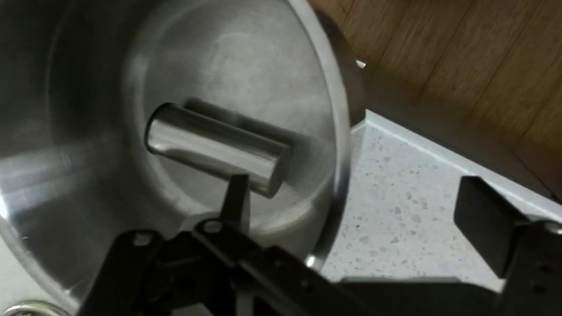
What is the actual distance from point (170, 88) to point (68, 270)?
4.70 inches

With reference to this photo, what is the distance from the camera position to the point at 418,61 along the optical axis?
1022 mm

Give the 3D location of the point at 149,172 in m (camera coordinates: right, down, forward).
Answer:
(-0.086, 0.010, 0.257)

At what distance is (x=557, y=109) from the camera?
949 mm

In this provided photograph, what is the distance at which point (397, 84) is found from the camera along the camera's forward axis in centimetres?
105.0

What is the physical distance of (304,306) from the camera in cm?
8.0

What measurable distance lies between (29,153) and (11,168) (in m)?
0.011

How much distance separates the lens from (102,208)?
0.225 metres

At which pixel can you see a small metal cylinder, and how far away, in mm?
[216,148], 216 mm

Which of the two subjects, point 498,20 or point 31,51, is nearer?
point 31,51

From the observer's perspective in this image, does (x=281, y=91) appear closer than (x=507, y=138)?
Yes

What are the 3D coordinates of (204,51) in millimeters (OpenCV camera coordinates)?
(-47, -65, 238)

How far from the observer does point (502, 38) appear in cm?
94.7

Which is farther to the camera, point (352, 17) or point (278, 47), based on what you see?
point (352, 17)

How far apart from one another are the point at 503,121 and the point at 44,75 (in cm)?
104.7

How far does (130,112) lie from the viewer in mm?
253

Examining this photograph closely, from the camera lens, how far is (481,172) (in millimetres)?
212

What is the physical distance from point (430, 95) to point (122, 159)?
940 mm
